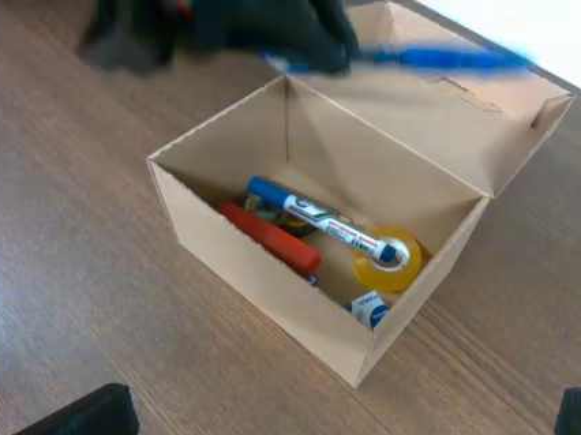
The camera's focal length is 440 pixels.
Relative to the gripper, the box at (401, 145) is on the right.
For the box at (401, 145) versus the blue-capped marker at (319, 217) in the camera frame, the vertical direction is up.
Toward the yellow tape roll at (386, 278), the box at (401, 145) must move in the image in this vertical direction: down.
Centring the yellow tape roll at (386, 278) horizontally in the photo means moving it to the left.
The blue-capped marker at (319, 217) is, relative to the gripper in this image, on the left.
